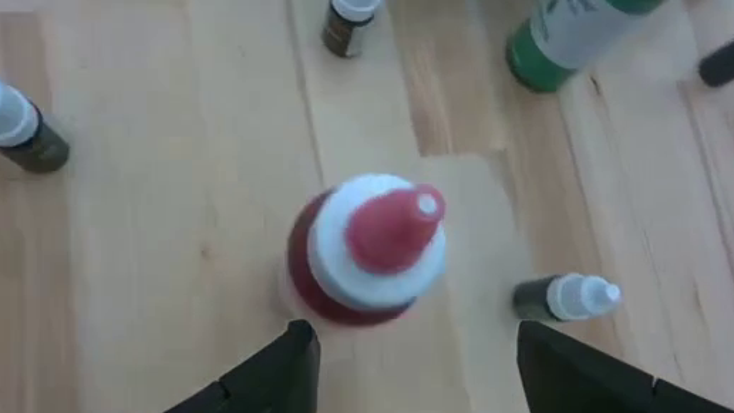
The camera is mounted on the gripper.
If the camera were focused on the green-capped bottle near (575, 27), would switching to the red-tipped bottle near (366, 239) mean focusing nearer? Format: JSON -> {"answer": "yes"}
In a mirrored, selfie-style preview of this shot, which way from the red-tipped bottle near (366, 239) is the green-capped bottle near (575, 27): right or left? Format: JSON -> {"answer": "left"}
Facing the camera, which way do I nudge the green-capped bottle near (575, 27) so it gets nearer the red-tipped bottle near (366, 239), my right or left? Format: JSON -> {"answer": "right"}
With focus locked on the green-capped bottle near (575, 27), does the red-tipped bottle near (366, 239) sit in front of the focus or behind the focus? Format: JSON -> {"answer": "in front of the focus"}
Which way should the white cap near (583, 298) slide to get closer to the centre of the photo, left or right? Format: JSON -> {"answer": "left"}
